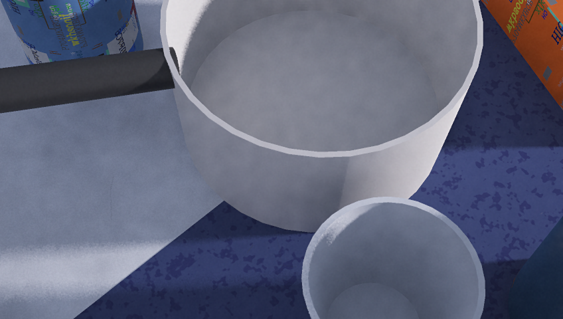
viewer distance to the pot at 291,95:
49.4 cm
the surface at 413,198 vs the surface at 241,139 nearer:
the surface at 241,139
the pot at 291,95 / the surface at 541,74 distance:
16.3 cm
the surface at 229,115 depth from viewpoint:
48.6 cm
